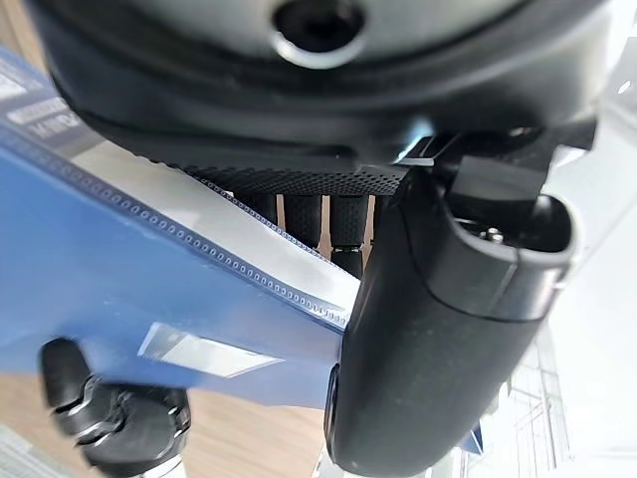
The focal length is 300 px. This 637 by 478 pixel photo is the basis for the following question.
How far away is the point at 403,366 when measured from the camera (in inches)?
2.51

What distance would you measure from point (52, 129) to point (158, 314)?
0.067m

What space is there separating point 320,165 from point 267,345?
0.091 meters

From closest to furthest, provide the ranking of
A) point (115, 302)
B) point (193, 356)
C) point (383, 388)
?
point (383, 388)
point (115, 302)
point (193, 356)

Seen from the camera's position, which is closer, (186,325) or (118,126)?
(118,126)

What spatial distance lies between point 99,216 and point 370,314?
0.079 meters

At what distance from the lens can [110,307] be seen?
100 millimetres

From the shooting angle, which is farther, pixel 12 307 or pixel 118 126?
pixel 12 307

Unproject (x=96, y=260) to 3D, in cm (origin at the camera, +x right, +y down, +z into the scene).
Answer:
(-7.9, 0.3, 10.0)

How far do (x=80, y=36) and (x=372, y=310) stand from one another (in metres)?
0.066

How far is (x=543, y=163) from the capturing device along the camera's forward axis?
0.048 metres

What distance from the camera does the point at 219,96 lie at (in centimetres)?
4.5

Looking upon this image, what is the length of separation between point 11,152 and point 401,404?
114 mm

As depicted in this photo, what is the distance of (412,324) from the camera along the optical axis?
59 millimetres

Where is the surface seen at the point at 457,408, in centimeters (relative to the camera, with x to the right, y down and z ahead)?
(2.8, 3.5, 6.8)

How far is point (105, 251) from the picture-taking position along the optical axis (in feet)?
0.315

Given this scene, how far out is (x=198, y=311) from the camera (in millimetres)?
116

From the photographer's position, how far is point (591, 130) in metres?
0.049

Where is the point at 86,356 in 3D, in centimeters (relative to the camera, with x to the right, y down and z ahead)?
(-10.4, 4.4, 12.7)

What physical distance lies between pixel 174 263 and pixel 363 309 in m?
0.063

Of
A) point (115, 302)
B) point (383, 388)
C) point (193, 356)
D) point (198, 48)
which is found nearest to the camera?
point (198, 48)

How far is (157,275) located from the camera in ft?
0.333

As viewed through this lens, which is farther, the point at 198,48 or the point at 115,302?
the point at 115,302
